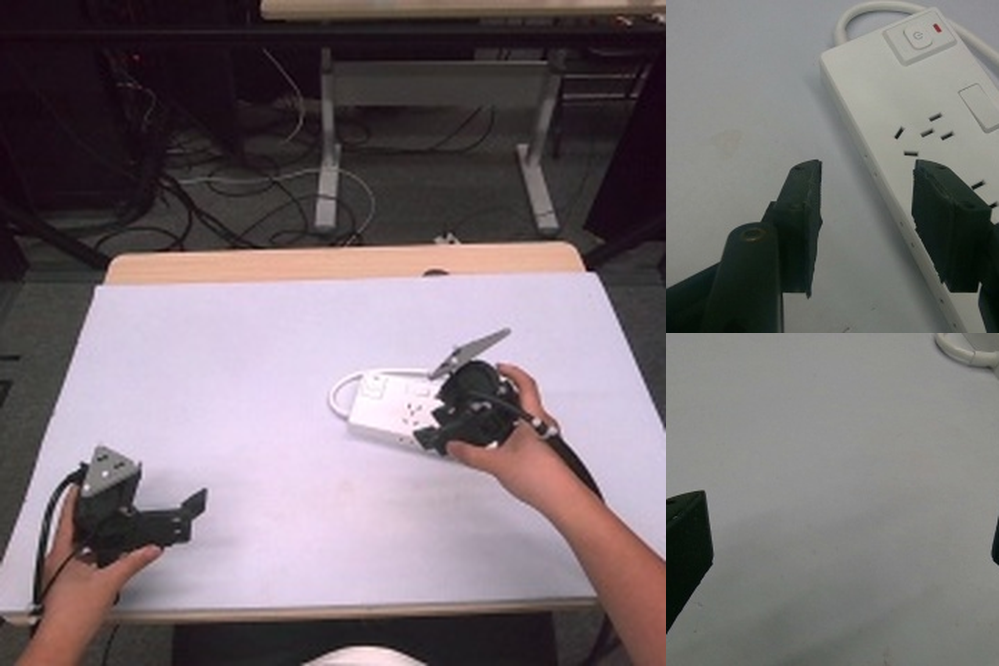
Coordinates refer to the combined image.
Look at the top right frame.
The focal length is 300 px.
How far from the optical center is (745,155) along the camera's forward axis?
0.651 feet

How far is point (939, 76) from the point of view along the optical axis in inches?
6.95

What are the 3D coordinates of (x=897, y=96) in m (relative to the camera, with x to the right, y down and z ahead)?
(0.038, -0.041, 0.175)

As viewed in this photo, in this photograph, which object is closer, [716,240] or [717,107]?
[716,240]

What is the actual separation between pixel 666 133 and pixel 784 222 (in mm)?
172

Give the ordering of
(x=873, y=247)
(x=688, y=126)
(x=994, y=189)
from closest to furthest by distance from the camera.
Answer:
(x=994, y=189)
(x=873, y=247)
(x=688, y=126)

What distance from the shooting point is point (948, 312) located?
0.493 feet

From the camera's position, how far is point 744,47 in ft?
0.733

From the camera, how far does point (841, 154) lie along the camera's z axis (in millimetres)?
194

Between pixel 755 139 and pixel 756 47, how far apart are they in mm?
73

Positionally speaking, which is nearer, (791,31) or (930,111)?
(930,111)

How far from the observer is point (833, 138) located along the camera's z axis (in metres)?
0.198

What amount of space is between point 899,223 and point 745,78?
0.145m

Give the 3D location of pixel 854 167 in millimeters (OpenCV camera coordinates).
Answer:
(14, 0, 191)

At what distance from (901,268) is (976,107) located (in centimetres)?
10.1

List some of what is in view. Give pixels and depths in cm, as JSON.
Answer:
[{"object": "bare desk", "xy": [672, 97], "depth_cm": 21.6}, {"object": "power switch", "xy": [920, 36], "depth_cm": 18.3}, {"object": "white power strip", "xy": [976, 139], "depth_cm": 16.4}]

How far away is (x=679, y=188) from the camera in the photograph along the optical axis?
19.6 cm

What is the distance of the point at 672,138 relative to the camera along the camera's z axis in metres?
0.206
